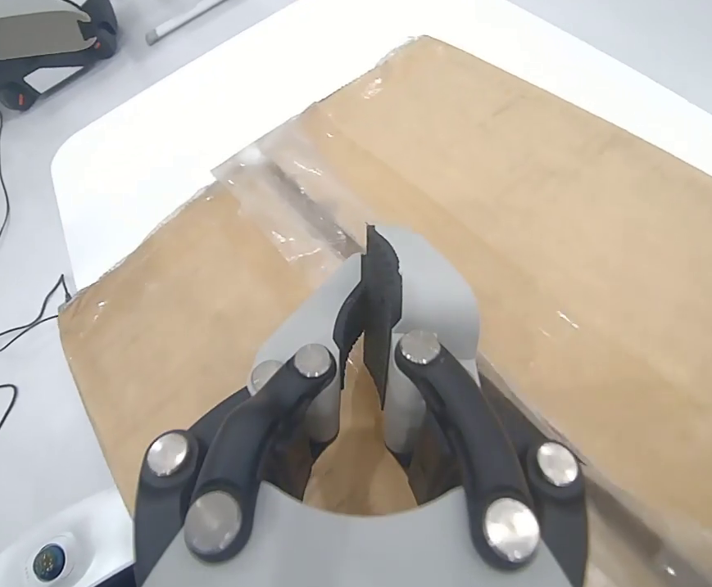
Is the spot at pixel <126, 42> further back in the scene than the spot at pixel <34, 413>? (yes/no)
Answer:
Yes.
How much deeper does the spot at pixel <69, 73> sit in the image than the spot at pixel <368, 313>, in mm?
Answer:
1518 millimetres.
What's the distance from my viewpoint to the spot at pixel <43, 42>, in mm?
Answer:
129 millimetres.
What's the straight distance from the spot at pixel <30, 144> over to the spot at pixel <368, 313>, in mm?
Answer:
2076 millimetres.
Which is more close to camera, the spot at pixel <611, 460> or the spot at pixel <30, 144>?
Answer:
The spot at pixel <611, 460>.
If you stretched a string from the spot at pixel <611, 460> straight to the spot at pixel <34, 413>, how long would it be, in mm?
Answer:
1375 millimetres.
